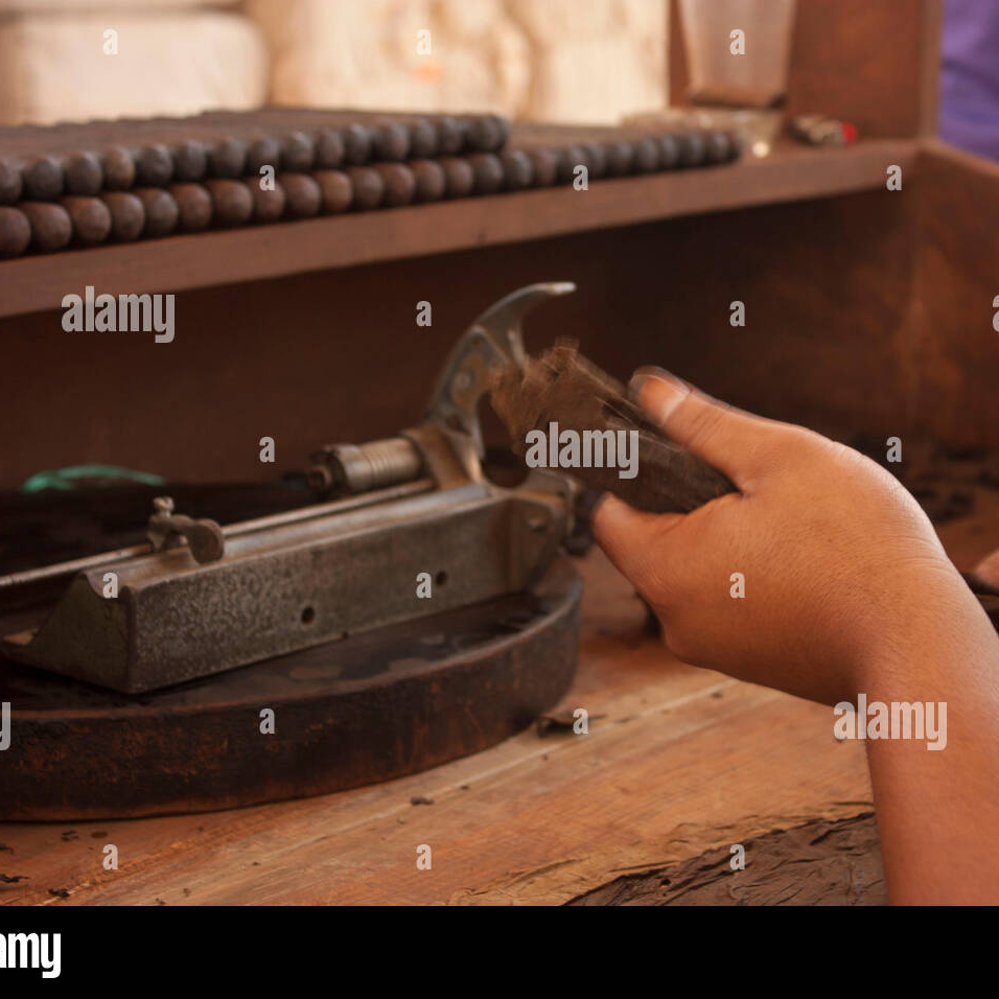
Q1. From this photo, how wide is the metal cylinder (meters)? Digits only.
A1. 0.021

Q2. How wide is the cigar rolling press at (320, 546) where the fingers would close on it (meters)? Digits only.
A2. 0.080

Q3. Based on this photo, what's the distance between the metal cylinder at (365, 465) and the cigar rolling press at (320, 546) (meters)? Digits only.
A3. 0.081

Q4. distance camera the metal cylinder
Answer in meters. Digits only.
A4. 1.076

